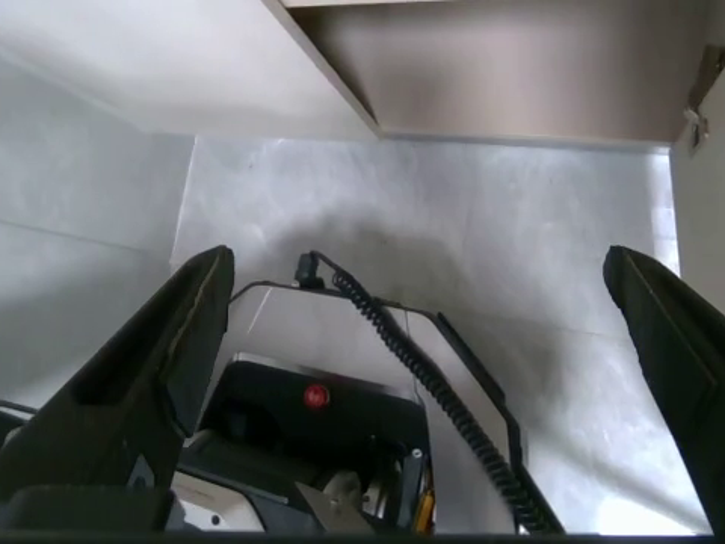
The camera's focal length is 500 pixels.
**Question:** For this image, determine the depth of the point at x=369, y=438. (in inches)
**Answer:** 22.5 inches

**Question:** i need the depth for the point at x=58, y=292
(in inches)
**Answer:** 31.7 inches

**Question:** What is the depth value of the point at x=76, y=153 in inches?
**Answer:** 31.2 inches

**Question:** what is distance of the point at x=592, y=109 to the camera
(in inches)
**Answer:** 24.7 inches

**Question:** Quick one: depth of the point at x=535, y=121 in inches?
**Answer:** 25.7 inches

**Question:** Range to the point at x=576, y=487 in inches?
**Answer:** 27.8 inches

